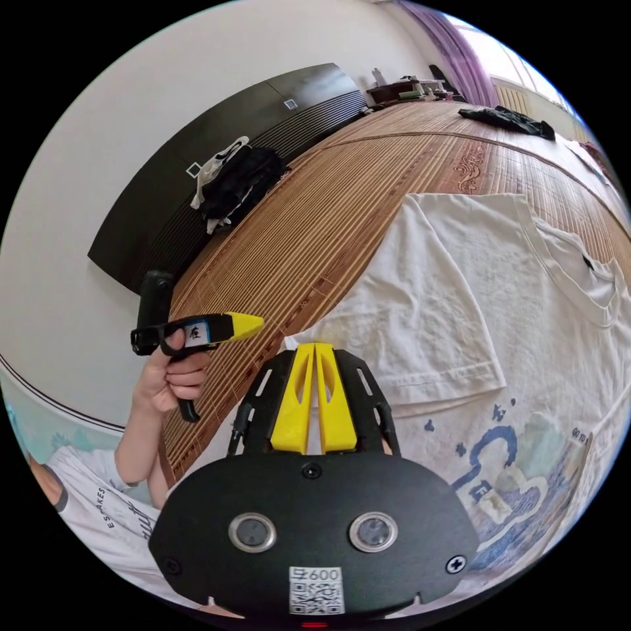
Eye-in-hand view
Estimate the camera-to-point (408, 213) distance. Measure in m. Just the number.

0.194

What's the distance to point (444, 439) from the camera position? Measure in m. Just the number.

0.108

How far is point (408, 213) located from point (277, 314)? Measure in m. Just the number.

0.228

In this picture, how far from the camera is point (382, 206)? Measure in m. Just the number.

0.244

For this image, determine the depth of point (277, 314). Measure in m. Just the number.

0.267

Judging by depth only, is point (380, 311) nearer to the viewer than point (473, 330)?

No.

